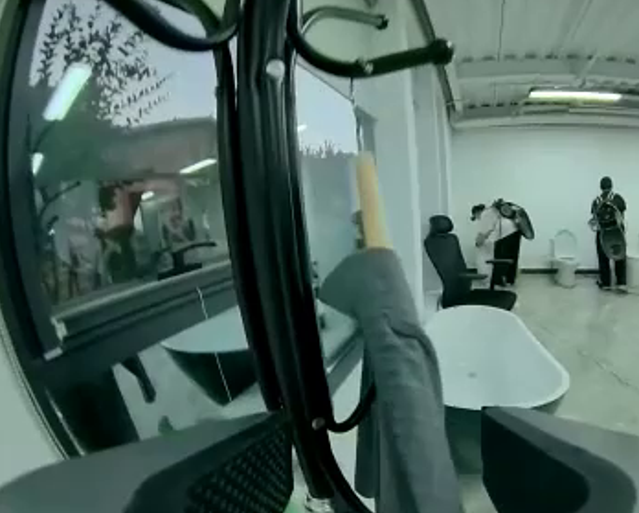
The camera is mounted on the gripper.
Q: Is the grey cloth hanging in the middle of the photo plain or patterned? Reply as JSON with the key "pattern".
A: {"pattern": "plain"}
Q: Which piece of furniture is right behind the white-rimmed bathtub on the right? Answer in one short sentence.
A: A black office chair is right behind the bathtub.
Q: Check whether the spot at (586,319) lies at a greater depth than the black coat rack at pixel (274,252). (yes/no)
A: yes
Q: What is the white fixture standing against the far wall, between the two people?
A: A toilet
